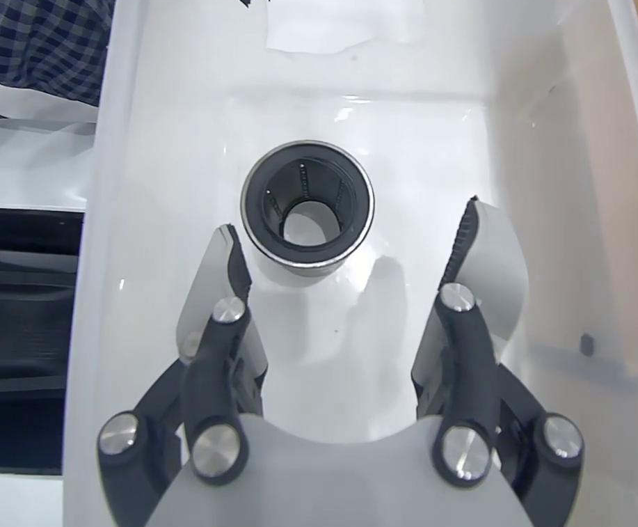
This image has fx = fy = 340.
viewer distance to the white paper label seen at x=347, y=3: 5.7 inches.
viewer distance to the spot at x=602, y=347: 5.0 inches.
viewer distance to the spot at x=331, y=335: 7.6 inches.
